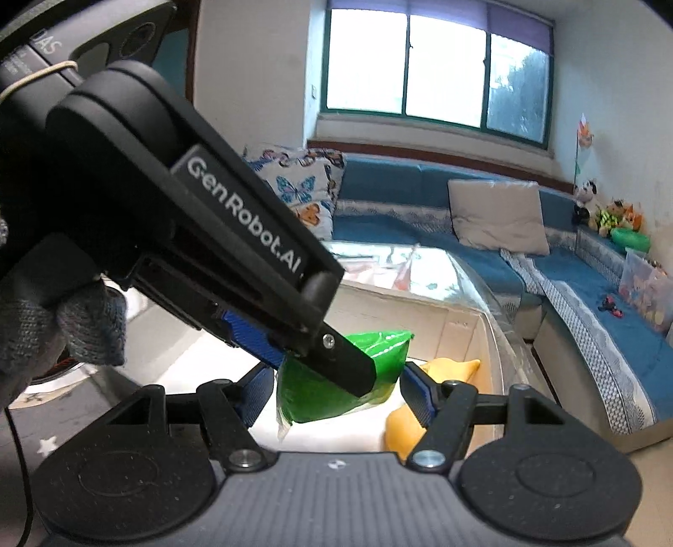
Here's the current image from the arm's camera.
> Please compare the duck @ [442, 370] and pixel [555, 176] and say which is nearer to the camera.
the duck @ [442, 370]
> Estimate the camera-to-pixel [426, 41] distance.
around 192.1cm
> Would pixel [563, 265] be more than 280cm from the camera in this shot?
no
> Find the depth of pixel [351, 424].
around 23.4cm
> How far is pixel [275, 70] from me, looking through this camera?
around 161.0cm
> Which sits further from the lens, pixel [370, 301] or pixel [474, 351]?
pixel [370, 301]
